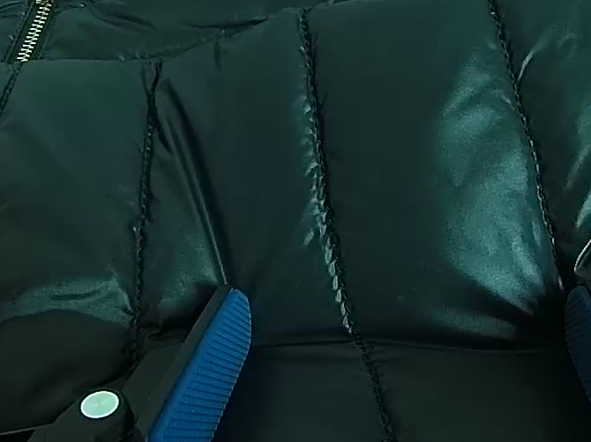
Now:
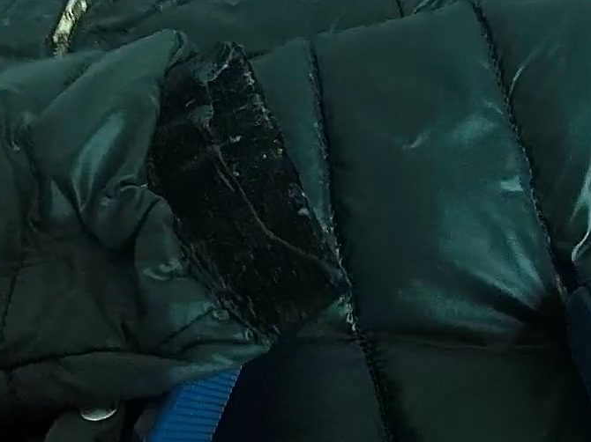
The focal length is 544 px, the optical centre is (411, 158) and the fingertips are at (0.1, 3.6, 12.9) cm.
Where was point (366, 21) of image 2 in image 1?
out of view
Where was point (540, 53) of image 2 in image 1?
[550, 38]
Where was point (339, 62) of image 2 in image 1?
[339, 36]
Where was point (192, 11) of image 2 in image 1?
out of view
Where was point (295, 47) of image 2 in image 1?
[289, 19]
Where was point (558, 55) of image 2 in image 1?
[569, 41]
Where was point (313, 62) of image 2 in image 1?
[307, 39]
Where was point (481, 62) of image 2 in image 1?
[488, 43]
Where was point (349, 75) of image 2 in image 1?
[350, 51]
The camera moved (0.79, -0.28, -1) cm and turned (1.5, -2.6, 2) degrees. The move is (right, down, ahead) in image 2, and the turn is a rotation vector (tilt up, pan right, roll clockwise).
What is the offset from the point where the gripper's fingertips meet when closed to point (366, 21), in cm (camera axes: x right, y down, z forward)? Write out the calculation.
In image 1: out of view, so can't triangulate
Depth ≈ 18.4 cm
Right of the camera ≈ -1.6 cm
Down from the camera ≈ -4.8 cm
Offset = (right, down, depth) - fingertips = (-1.6, -4.8, 18.4) - (0.1, 3.6, 12.9) = (-1.7, -8.4, 5.5) cm
Between the fingers? no
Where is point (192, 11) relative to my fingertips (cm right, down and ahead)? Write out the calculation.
In image 1: out of view, so can't triangulate
Depth ≈ 18.3 cm
Right of the camera ≈ -8.1 cm
Down from the camera ≈ -5.4 cm
Offset = (right, down, depth) - fingertips = (-8.1, -5.4, 18.3) - (0.1, 3.6, 12.9) = (-8.2, -9.0, 5.4) cm
Between the fingers? no
